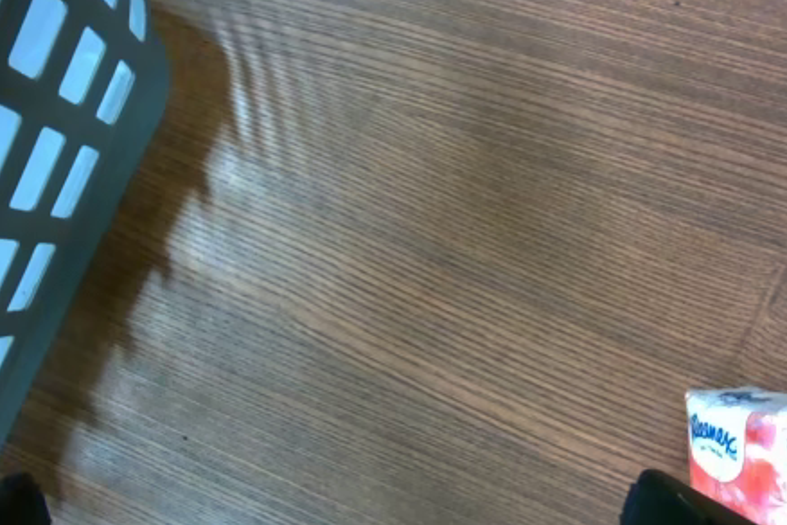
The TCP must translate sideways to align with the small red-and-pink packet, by 126 mm to the right.
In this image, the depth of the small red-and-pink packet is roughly 162 mm.
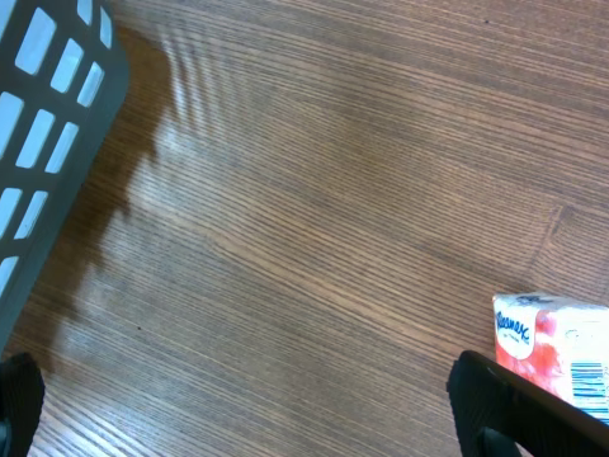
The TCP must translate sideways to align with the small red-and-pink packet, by 126 mm to the right.
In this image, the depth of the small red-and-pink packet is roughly 162 mm.
